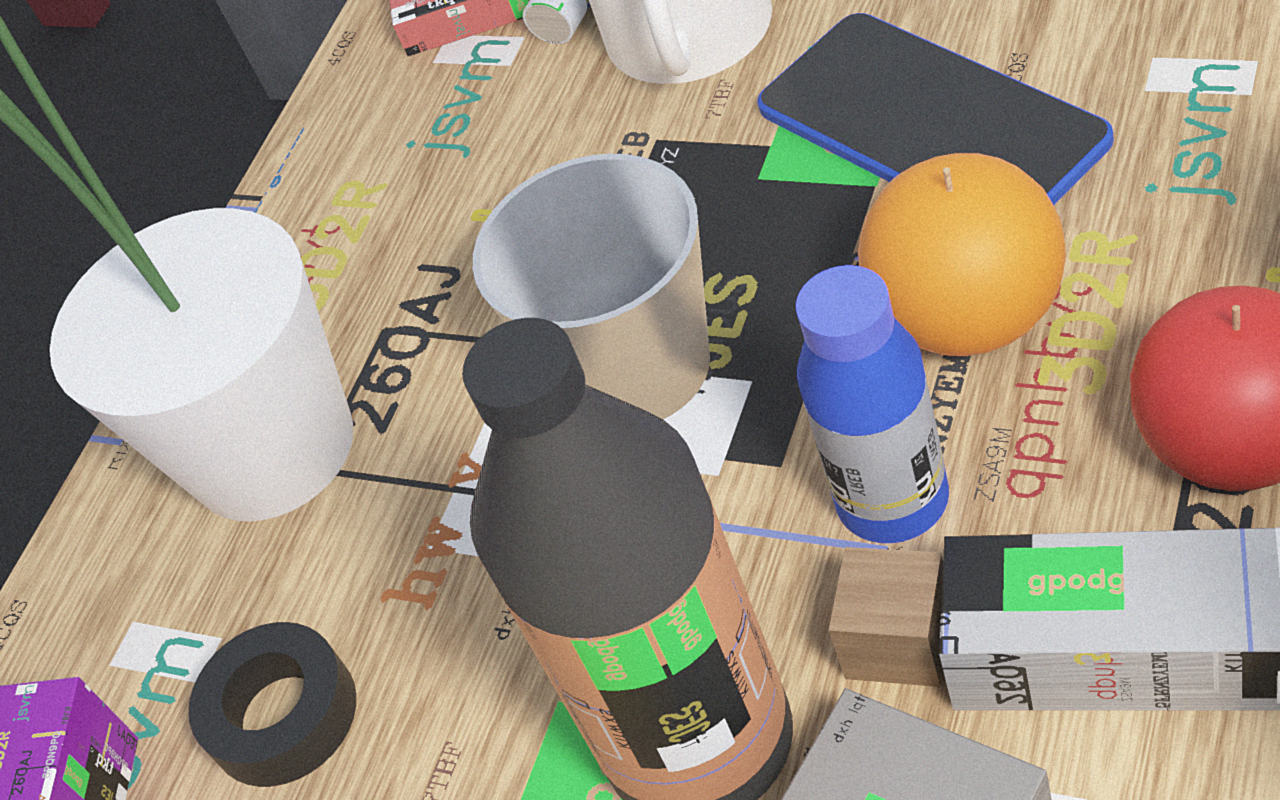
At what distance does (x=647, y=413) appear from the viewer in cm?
52.8

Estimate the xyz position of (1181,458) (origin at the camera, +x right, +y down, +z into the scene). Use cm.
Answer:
(18.2, 2.0, 61.7)

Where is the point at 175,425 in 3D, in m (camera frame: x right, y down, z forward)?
(-0.171, 0.009, 0.677)

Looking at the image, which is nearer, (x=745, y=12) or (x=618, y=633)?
(x=618, y=633)

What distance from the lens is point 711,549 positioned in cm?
53.1

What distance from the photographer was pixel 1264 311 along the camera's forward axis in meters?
0.608

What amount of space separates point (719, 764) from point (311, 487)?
0.235m

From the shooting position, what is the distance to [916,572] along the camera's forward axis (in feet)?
2.021

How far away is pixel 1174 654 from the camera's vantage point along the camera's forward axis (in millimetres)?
570

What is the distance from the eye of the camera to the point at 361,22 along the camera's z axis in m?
0.936

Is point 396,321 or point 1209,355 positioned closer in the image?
point 1209,355

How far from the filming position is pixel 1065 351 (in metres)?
0.698

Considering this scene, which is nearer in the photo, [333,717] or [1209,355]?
[1209,355]

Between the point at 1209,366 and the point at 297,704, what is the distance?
33.8cm

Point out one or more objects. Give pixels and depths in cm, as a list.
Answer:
- cube [889,616]: 60.8 cm
- cup [602,264]: 74.5 cm

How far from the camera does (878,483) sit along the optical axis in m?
0.636

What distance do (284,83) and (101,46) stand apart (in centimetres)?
36.4

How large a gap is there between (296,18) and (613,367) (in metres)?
1.676
